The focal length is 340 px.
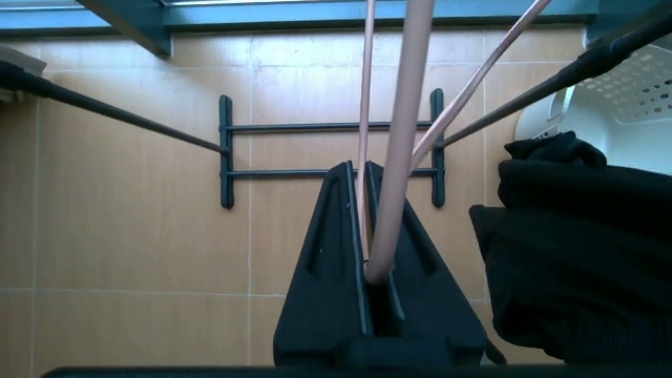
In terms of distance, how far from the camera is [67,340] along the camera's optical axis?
1222mm

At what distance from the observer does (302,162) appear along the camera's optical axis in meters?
1.183

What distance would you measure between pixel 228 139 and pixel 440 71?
2.508 feet

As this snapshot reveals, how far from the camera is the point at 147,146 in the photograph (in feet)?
3.968

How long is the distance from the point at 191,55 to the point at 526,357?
159.4cm

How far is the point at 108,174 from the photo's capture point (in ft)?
3.995

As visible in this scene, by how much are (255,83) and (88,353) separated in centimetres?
114.2

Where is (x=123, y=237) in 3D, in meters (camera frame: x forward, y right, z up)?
(1.215, -0.761, -0.168)

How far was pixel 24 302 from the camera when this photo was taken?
48.28 inches

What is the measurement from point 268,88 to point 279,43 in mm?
163

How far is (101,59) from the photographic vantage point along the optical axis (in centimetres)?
120.9

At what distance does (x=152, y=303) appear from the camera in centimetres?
121.1

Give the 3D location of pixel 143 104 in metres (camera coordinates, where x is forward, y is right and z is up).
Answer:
(1.203, -0.682, 0.308)

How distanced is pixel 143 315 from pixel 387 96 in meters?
1.162

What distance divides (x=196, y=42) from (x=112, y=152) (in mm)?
496

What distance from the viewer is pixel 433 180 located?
1166mm

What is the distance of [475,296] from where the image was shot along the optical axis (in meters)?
1.186

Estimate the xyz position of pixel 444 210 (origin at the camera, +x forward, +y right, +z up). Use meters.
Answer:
(1.182, 0.376, -0.067)
